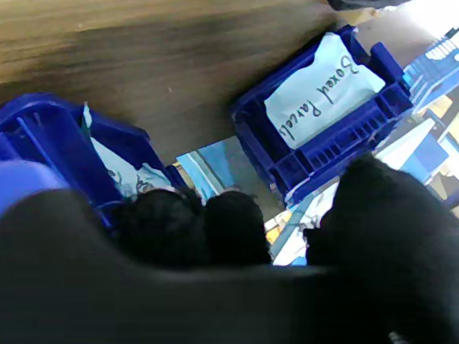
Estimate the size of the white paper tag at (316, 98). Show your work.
True span ≈ 12.2 cm
Edges: (281, 135), (353, 62)
Span in pixels = √((353 − 281)² + (135 − 62)²) = 103 px
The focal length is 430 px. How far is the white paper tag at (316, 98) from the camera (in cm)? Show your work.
Depth = focal length × true span ÷ span in pixels = 430 × 12.2 ÷ 103 = 50.9 cm
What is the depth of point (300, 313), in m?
0.081
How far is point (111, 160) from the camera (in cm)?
36.9
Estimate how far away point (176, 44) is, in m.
0.383
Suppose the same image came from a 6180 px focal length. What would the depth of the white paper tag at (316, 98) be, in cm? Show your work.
Depth = focal length × true span ÷ span in pixels = 6180 × 12.2 ÷ 103 = 732.0 cm
